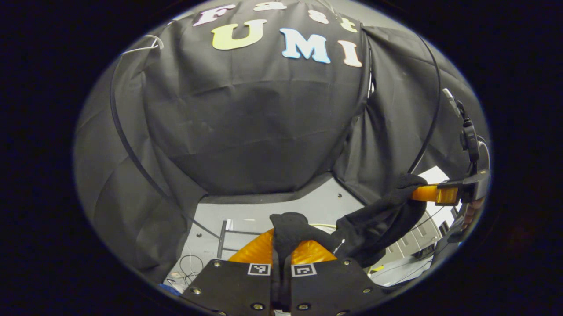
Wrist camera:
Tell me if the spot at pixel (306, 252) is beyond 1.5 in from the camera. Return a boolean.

True

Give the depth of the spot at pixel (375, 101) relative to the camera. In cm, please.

79.2 cm

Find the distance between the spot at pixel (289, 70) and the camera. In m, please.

0.593 m

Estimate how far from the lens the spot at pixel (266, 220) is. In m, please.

0.894 m

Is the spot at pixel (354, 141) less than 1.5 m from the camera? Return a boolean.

True

